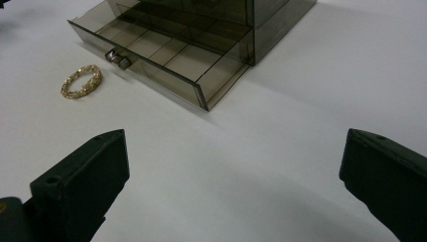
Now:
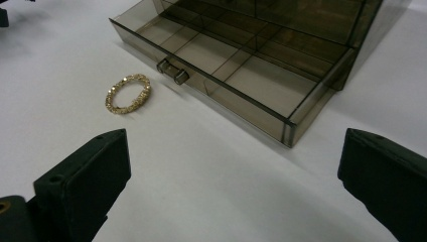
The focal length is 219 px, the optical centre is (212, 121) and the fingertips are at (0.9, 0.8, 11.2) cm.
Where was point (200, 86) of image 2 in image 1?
[141, 70]
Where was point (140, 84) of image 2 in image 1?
[93, 74]
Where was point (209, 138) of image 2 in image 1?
[145, 110]
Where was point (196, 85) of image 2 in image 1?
[139, 70]
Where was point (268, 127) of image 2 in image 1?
[189, 95]
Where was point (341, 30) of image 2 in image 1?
[242, 14]
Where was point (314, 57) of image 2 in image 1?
[231, 40]
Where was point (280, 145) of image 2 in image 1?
[200, 110]
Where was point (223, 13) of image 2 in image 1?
[170, 13]
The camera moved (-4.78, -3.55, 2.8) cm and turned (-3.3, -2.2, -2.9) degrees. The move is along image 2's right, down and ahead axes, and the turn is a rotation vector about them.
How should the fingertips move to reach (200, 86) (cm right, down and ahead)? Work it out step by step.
Same point in image 1: (141, 70)
Lens distortion: small
With the camera's turn undone = (141, 70) rotated by (3.3, 2.2, 2.9) degrees = (152, 54)
Disparity in x = 152 − 200 = -48 px
Pixels from centre = 152 − 212 = -60 px
Depth = (focal length × move right − pixels from centre × move ahead) / disparity = (219 × (-4.78) − (-60) × 2.8) / (-48) = (-1046.82 − (-168)) / (-48) = -878.82 / (-48) = 18.3 cm
Right of the camera = (x − centre x) × depth / focal length = (200 − 212) × 18.3 / 219 = -1.0 cm
Down from the camera = (y − centre y) × depth / focal length = (86 − 121) × 18.3 / 219 = -2.9 cm
Offset = (right, down, depth) − fingertips = (-1.0, -2.9, 18.3) − (0.9, 0.8, 11.2) = (-1.9, -3.7, 7.1) cm
Between the fingers? no
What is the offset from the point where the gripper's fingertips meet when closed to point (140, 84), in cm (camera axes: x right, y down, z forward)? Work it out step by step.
Same point in image 1: (93, 74)
Lens distortion: small
With the camera's turn undone = (93, 74) rotated by (3.3, 2.2, 2.9) degrees = (105, 56)
Disparity in x = 105 − 140 = -35 px
Pixels from centre = 105 − 212 = -107 px
Depth = (focal length × move right − pixels from centre × move ahead) / disparity = (219 × (-4.78) − (-107) × 2.8) / (-35) = (-1046.82 − (-299.6)) / (-35) = -747.22 / (-35) = 21.3 cm
Right of the camera = (x − centre x) × depth / focal length = (140 − 212) × 21.3 / 219 = -7.0 cm
Down from the camera = (y − centre y) × depth / focal length = (84 − 121) × 21.3 / 219 = -3.6 cm
Offset = (right, down, depth) − fingertips = (-7.0, -3.6, 21.3) − (0.9, 0.8, 11.2) = (-7.9, -4.4, 10.1) cm
Between the fingers? no
